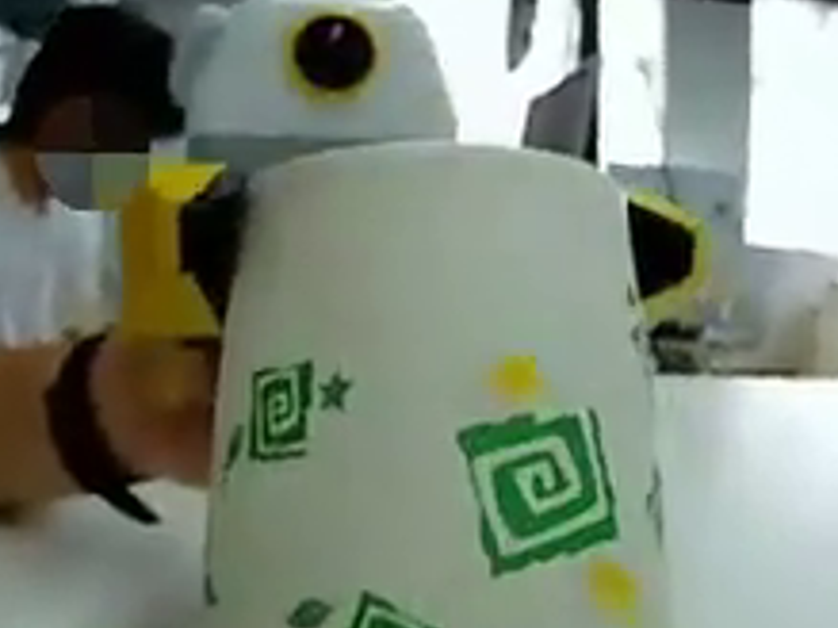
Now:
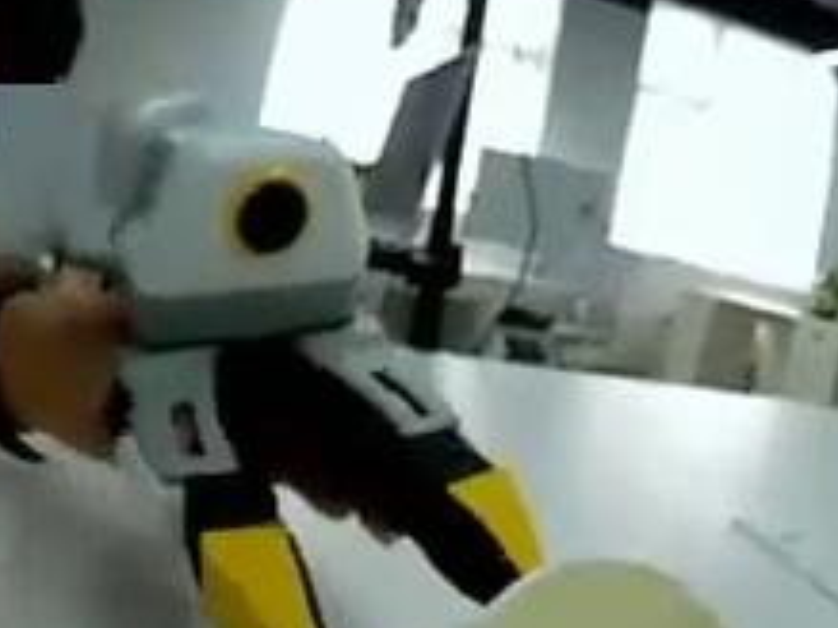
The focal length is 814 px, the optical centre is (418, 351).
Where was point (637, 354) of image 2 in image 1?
[787, 352]
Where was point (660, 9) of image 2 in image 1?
[760, 0]
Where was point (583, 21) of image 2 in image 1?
[688, 22]
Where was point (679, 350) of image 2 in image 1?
[827, 344]
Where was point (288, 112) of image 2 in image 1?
hidden
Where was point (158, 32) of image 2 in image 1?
hidden
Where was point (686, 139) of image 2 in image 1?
[808, 129]
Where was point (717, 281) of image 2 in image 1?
out of view
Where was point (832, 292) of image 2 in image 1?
out of view
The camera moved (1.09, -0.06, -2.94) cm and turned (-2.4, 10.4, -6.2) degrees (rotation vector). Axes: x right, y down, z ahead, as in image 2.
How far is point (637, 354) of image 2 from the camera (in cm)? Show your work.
Match in image 1: (787, 352)
Lens distortion: too large to triangulate
Estimated depth ≈ 531.9 cm
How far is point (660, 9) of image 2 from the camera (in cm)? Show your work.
Match in image 1: (760, 0)
Lens distortion: too large to triangulate
Estimated depth ≈ 507.6 cm
